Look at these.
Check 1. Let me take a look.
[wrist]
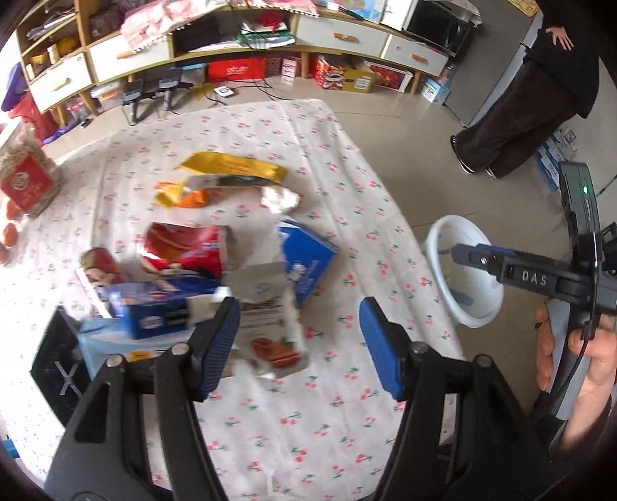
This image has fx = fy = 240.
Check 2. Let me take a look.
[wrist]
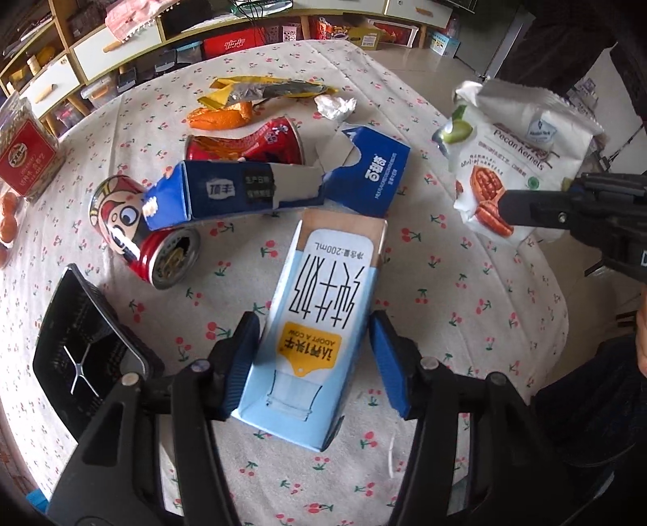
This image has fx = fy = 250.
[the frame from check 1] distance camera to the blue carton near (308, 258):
22 cm.
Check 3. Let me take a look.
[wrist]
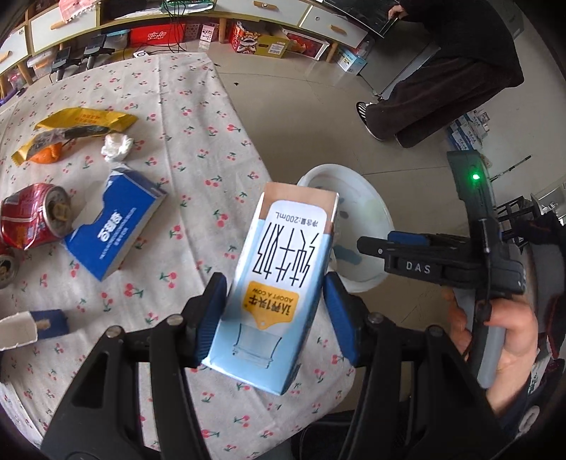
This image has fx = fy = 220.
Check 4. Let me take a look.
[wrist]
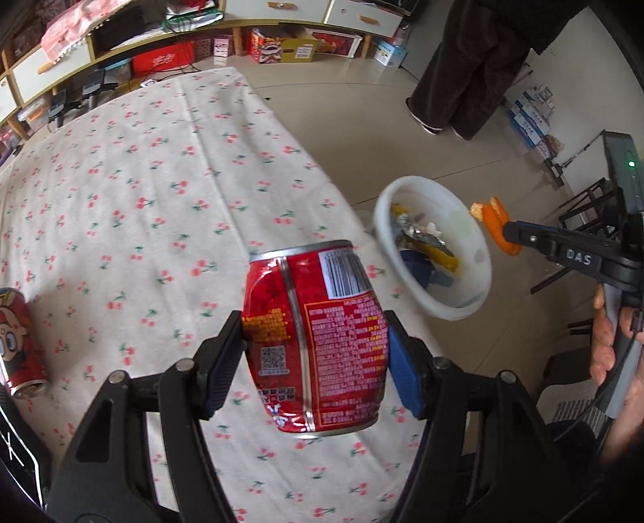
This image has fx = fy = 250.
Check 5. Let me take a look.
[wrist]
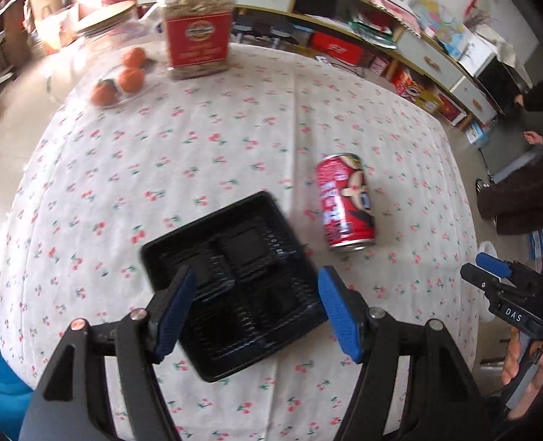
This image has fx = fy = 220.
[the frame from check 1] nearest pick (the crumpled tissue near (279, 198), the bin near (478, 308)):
The crumpled tissue.
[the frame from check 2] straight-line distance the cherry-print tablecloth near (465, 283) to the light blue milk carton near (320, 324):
14 cm.
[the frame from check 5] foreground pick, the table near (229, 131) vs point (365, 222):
Point (365, 222).
